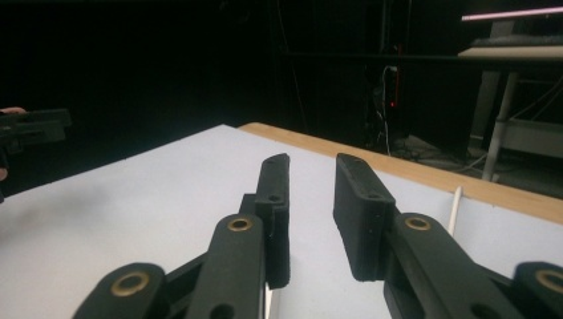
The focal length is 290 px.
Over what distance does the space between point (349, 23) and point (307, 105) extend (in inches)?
18.92

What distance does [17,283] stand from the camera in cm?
30.5

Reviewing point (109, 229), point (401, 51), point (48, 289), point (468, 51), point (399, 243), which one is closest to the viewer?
point (399, 243)

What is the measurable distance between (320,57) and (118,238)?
45.81 inches

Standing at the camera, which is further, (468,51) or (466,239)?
(468,51)

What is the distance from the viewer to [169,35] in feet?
3.176

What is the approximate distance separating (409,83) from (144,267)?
2362 millimetres

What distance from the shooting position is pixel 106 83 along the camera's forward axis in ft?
2.750

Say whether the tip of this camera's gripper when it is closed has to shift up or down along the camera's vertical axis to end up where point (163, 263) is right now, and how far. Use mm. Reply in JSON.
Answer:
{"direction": "down", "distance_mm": 110}

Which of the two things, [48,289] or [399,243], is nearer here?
[399,243]

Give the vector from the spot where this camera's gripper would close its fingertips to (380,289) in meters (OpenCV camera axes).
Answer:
(0.084, 0.115, 0.156)

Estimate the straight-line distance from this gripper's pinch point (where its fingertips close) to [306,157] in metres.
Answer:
0.432

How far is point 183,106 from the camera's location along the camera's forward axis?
105.8 centimetres

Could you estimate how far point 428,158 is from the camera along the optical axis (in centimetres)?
197.5

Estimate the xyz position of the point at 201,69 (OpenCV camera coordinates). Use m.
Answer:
(-0.304, -0.339, 1.094)

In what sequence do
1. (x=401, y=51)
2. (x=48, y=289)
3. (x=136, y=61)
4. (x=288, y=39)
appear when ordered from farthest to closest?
1. (x=401, y=51)
2. (x=288, y=39)
3. (x=136, y=61)
4. (x=48, y=289)

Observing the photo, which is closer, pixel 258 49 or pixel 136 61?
pixel 136 61

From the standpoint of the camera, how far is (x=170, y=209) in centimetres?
41.7

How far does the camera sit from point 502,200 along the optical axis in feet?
1.303

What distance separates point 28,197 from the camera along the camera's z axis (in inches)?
18.64

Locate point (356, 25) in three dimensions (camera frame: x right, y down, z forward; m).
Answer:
(0.400, -0.708, 1.527)

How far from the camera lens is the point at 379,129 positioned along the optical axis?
2091mm

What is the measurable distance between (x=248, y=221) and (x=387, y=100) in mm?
2190

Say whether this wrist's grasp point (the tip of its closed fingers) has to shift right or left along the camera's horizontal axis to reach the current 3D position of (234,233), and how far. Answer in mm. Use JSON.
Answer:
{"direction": "left", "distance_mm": 19}

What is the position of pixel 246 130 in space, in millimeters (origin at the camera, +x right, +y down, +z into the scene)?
(-91, -74, 757)

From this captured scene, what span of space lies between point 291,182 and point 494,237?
0.878ft

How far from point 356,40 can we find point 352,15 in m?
0.129
